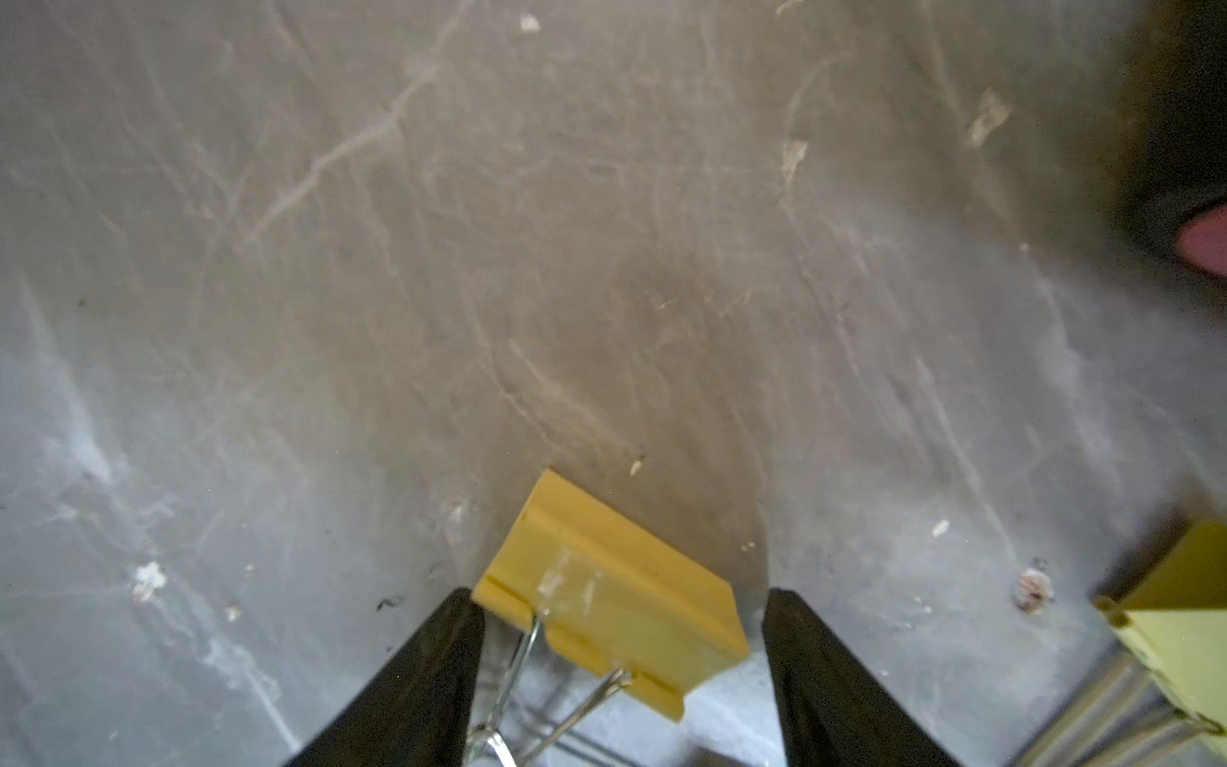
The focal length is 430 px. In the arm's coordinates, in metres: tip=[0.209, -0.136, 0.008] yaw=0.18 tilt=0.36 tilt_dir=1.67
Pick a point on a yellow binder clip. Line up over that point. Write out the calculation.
Yellow binder clip: pixel (608, 588)
Spot straight below the gripper: (616, 613)
Offset right in the picture: about -0.001 m
Offset up in the picture: about 0.010 m
Picture right, in the arm's axes = (cos(yaw), sin(yaw)) = (cos(0.18), sin(0.18)) = (0.984, 0.179)
Picture up, in the arm's axes = (-sin(yaw), cos(yaw)) = (-0.179, 0.984)
Move = offset right * picture right + offset up * picture up = -0.001 * (0.984, 0.179) + 0.010 * (-0.179, 0.984) = (-0.003, 0.010) m
New position = tip + move = (0.209, -0.136) + (-0.003, 0.010) = (0.206, -0.126) m
Length of the move = sqrt((-0.003)^2 + 0.010^2) = 0.010 m
Lined up before moving (within 0.02 m)? 0.010 < 0.02, so yes
